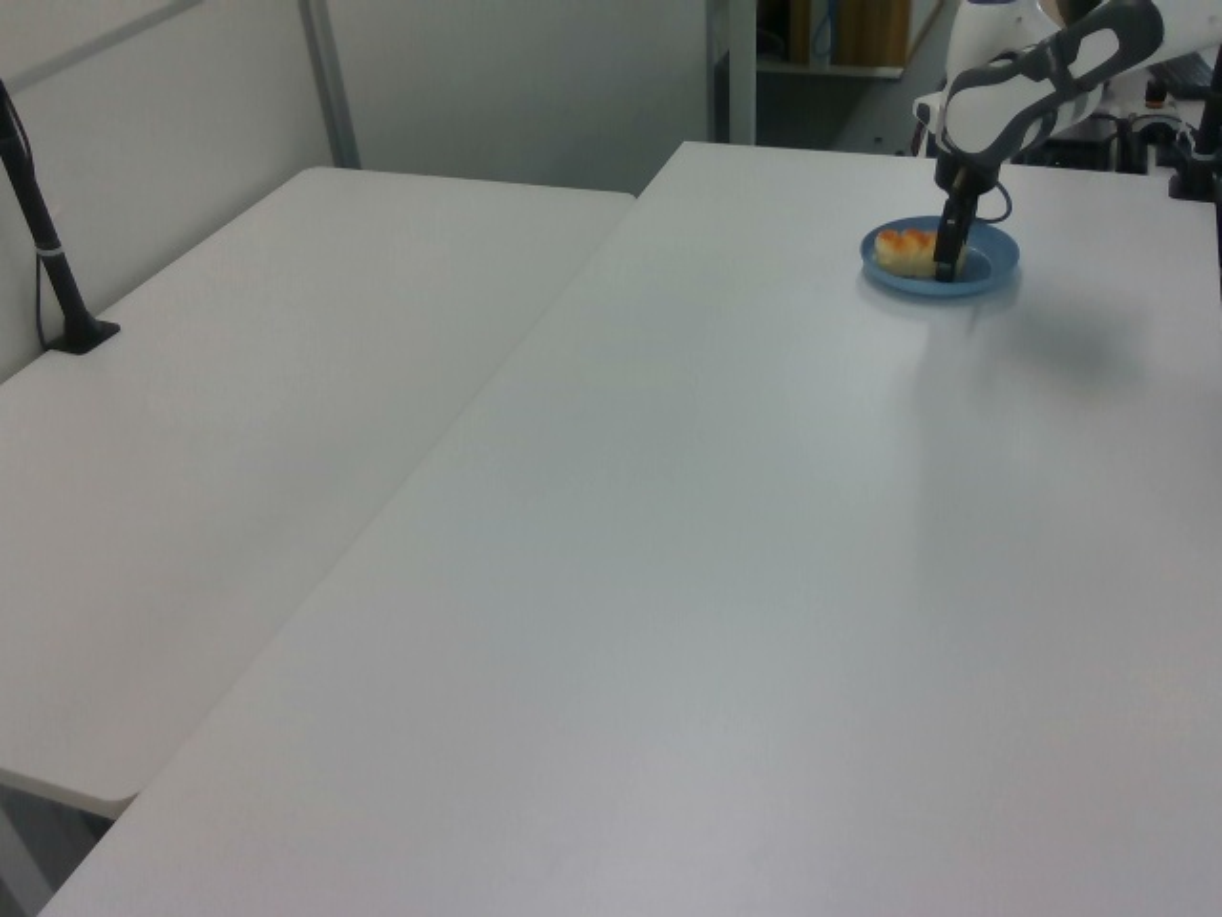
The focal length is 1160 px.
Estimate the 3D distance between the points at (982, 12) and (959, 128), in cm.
13.9
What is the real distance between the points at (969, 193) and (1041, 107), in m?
0.246
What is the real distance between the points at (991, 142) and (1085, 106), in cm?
12.4
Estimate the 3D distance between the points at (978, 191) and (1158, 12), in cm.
36.5
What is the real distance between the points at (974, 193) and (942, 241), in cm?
6.6
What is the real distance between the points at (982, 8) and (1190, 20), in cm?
25.9
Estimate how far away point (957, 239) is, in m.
1.402
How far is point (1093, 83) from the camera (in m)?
1.098
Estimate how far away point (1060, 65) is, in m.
1.111
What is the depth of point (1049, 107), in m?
1.142
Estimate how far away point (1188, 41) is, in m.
1.046
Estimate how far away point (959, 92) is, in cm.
120.9
